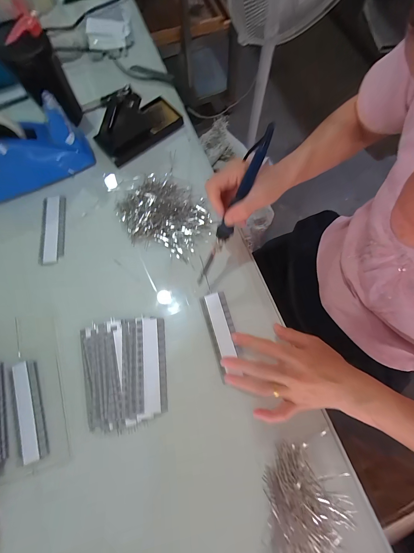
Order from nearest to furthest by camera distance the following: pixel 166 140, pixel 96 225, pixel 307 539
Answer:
pixel 307 539
pixel 96 225
pixel 166 140

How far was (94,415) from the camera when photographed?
0.321 meters

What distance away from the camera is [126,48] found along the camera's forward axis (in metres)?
0.534

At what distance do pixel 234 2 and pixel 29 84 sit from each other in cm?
48.5

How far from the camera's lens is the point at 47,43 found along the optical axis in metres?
0.365

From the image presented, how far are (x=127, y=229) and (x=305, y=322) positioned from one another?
375 millimetres

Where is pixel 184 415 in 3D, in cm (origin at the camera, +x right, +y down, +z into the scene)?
(-3.2, 19.8, 34.4)

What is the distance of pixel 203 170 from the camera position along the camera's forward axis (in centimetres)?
45.4

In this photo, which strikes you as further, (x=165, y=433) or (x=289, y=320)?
(x=289, y=320)

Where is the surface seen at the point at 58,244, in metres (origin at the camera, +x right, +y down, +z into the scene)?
(-0.247, -0.053, 0.404)

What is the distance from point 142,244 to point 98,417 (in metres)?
0.255

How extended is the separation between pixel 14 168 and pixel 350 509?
67.7cm

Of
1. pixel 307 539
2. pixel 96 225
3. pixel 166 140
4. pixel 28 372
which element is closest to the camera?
pixel 307 539

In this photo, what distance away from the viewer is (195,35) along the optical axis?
1.121 meters

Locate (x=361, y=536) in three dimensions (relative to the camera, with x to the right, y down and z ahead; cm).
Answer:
(18.1, 30.4, 28.3)

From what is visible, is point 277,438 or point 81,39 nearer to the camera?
point 277,438

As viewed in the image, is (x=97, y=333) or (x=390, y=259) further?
(x=97, y=333)

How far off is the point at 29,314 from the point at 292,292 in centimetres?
47.7

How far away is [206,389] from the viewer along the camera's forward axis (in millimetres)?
350

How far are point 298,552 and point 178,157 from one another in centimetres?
59.2

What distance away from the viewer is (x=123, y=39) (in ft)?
1.770

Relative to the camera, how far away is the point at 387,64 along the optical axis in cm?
29.3

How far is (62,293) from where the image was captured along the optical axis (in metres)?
0.383
